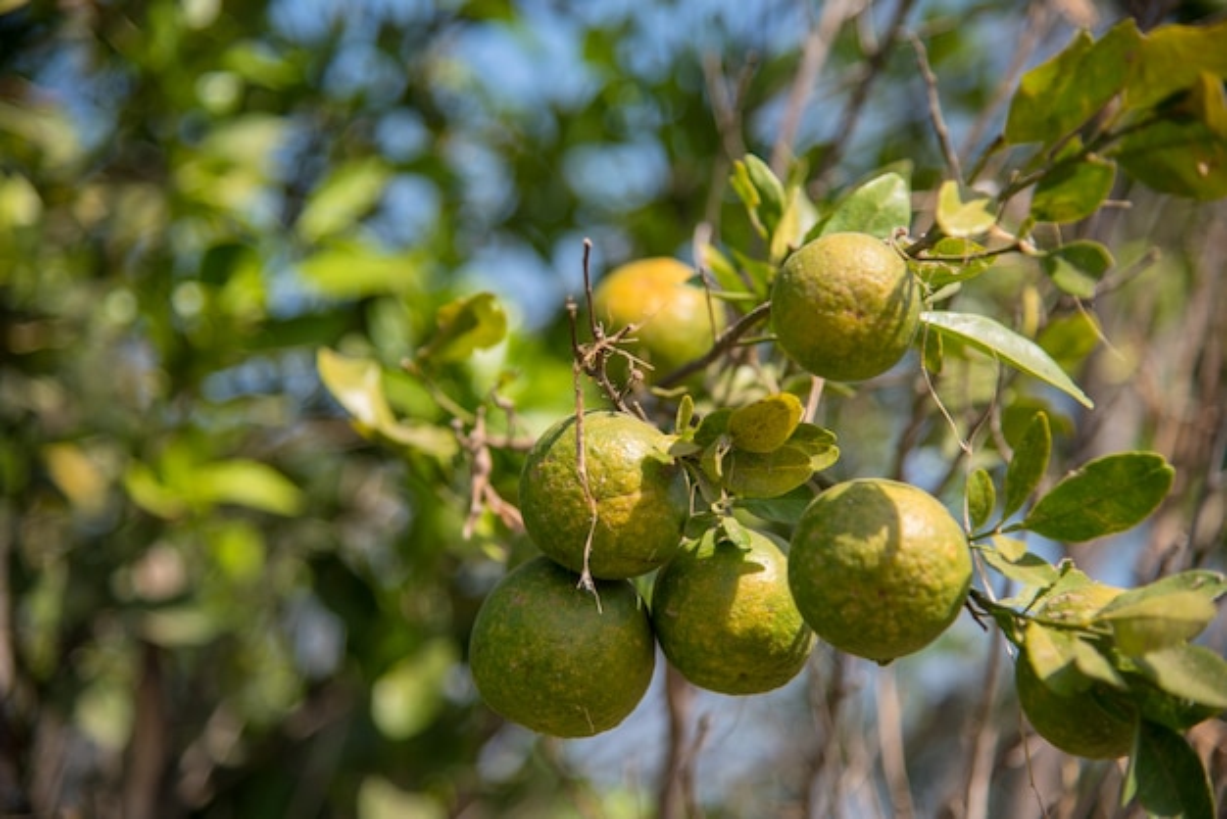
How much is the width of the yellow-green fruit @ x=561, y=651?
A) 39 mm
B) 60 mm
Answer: B) 60 mm
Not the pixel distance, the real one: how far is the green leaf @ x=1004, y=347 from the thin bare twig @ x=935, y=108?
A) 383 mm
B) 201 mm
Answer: B) 201 mm
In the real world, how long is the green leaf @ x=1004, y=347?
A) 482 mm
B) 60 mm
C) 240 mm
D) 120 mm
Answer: B) 60 mm
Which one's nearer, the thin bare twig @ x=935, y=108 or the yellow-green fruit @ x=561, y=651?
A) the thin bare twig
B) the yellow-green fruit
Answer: B) the yellow-green fruit
